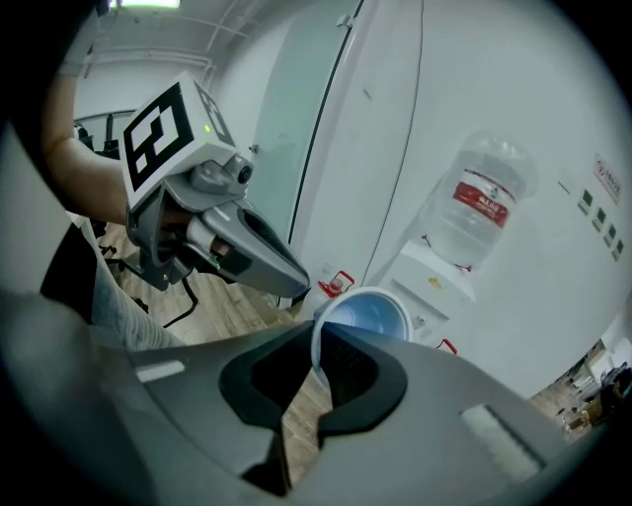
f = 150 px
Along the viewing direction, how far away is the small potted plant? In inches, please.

I don't see the small potted plant anywhere in the frame.

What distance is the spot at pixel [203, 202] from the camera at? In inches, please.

Roughly 3.3 inches.

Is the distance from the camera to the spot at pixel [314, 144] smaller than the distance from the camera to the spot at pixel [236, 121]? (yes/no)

Yes

